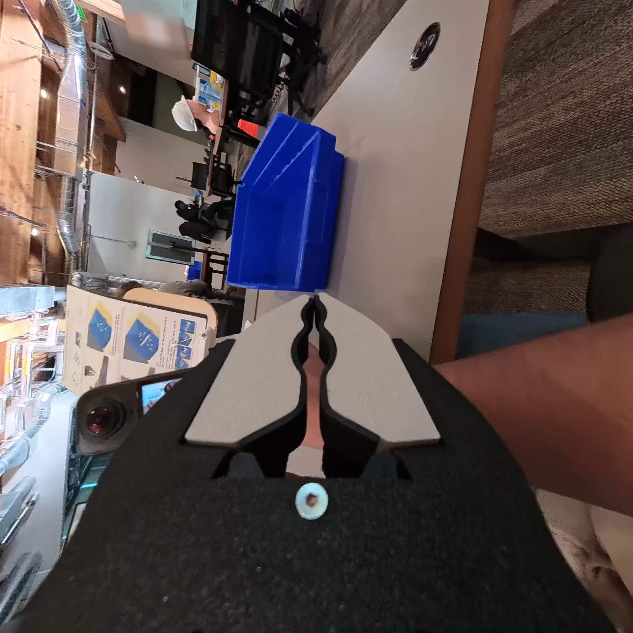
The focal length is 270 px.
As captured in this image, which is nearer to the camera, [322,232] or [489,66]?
[489,66]

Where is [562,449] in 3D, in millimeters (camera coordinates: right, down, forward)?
(103, 56, 111)

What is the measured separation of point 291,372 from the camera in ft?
0.268

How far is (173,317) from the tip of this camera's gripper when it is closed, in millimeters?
586

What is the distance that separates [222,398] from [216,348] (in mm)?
22

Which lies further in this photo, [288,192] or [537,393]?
[288,192]

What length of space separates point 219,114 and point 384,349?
3226mm

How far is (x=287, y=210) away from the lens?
0.568m

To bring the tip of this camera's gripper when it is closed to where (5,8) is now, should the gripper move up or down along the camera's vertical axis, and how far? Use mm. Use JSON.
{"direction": "up", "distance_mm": 4145}

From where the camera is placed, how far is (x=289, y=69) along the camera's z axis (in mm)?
2760

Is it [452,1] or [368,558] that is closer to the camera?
[368,558]

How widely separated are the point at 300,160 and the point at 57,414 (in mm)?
6033

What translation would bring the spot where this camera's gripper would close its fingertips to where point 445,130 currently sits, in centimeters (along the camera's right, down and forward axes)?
(10.9, -14.6, 7.8)

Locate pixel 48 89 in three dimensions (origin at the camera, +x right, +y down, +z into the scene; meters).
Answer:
(-4.471, -3.788, 4.432)

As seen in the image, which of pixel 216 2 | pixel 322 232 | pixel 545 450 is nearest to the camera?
pixel 545 450

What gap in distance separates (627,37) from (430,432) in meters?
1.214

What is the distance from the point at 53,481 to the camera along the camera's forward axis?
4403 millimetres

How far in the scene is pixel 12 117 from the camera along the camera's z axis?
3.765m

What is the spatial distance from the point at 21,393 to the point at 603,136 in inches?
245.99

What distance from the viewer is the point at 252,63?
7.312ft

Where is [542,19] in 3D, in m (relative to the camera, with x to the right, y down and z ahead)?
(0.718, -0.943, 0.845)

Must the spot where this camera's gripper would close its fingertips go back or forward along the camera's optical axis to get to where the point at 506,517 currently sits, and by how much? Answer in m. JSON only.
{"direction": "back", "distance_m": 0.093}

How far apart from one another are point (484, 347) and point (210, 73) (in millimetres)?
3265

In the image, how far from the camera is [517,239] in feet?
2.732

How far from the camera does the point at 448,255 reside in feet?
0.687

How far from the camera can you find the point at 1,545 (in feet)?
11.809

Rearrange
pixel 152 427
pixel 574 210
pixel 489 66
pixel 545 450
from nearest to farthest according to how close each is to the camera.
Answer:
pixel 152 427 < pixel 545 450 < pixel 489 66 < pixel 574 210
